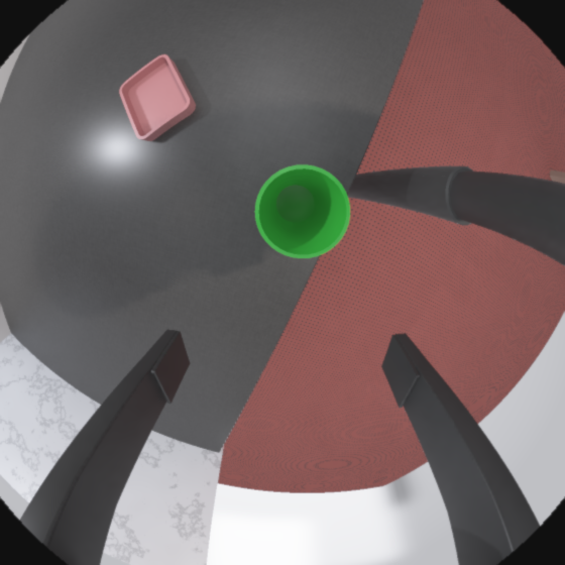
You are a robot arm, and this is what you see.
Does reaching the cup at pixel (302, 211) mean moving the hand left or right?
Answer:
right
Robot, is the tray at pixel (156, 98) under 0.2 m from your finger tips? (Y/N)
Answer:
N.
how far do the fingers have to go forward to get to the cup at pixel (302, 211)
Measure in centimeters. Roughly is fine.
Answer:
Something like 20 cm.
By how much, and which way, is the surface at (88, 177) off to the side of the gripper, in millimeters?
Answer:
About 312 mm to the left.
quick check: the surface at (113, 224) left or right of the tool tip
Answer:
Left for the surface at (113, 224).
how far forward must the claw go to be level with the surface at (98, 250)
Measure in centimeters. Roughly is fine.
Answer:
Looks like 19 cm.
